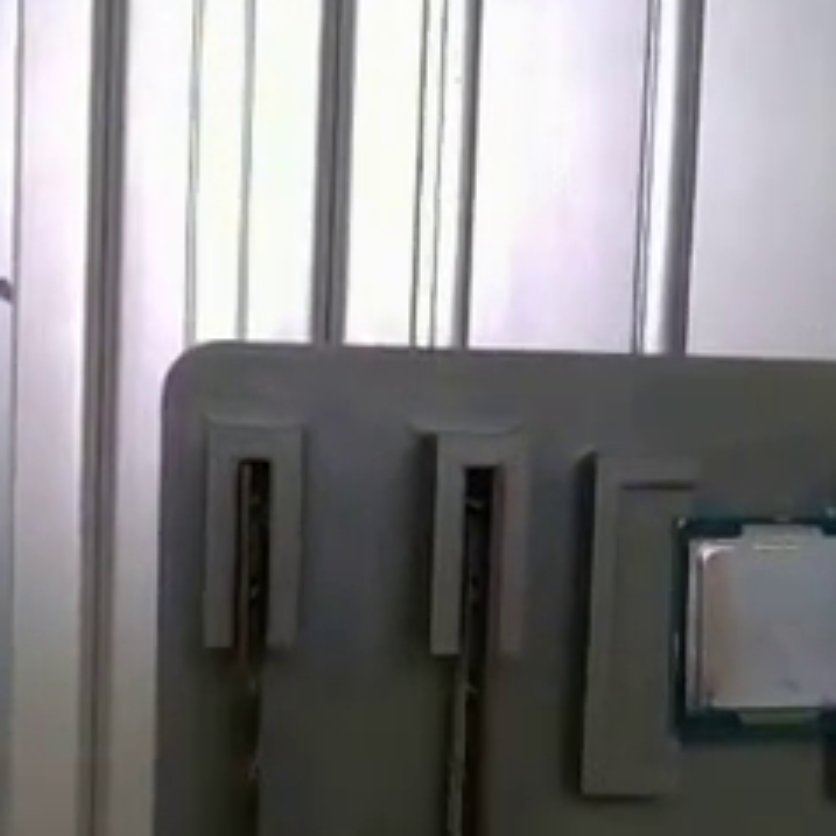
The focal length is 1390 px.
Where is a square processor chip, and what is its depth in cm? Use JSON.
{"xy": [774, 589], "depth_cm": 23.0}
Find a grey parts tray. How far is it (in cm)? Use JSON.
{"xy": [404, 533], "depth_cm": 23.9}
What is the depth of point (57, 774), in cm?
24.9
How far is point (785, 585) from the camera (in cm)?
23.0
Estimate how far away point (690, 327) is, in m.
0.244
